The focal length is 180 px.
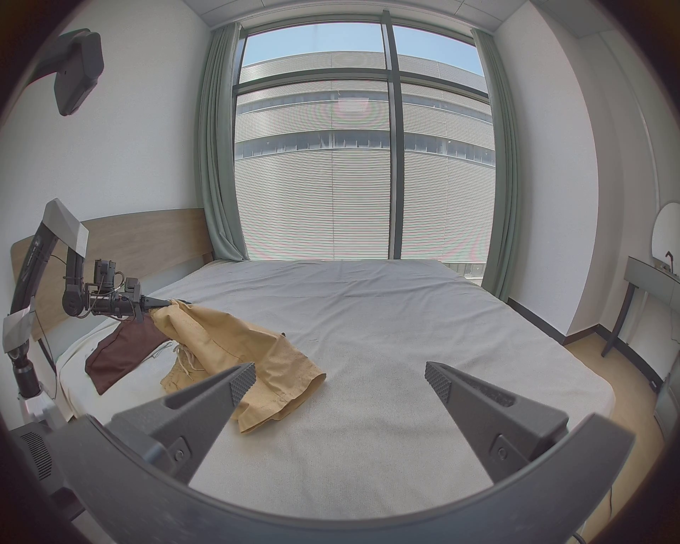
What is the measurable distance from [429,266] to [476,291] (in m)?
0.449

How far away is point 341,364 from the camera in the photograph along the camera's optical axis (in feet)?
1.426

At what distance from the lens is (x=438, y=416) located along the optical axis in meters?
0.272

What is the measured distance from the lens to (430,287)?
2.968ft

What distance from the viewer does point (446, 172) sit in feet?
4.162

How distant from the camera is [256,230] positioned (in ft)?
4.872

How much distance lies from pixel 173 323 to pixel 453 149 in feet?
6.496

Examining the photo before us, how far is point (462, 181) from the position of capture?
1.278 m

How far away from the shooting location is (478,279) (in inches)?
59.54

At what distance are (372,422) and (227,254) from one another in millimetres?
1545

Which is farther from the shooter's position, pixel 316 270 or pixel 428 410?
pixel 316 270

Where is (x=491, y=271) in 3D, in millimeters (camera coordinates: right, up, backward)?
(1347, 6, -1336)

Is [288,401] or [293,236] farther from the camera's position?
[293,236]

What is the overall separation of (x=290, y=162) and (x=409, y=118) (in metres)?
1.046

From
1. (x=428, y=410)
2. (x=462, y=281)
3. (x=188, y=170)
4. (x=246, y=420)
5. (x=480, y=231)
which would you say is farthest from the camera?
(x=480, y=231)

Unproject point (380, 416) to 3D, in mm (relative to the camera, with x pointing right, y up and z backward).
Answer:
(79, -279, -296)

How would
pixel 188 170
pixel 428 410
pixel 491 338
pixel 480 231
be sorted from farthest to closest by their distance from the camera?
pixel 480 231 > pixel 188 170 > pixel 491 338 > pixel 428 410

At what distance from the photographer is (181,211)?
1.075m

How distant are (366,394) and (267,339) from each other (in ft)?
0.857

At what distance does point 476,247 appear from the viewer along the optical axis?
143.0 centimetres

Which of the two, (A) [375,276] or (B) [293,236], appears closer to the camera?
(A) [375,276]

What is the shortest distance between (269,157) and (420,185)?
1.259 m

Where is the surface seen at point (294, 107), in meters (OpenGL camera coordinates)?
(-0.379, 1.391, -1.202)
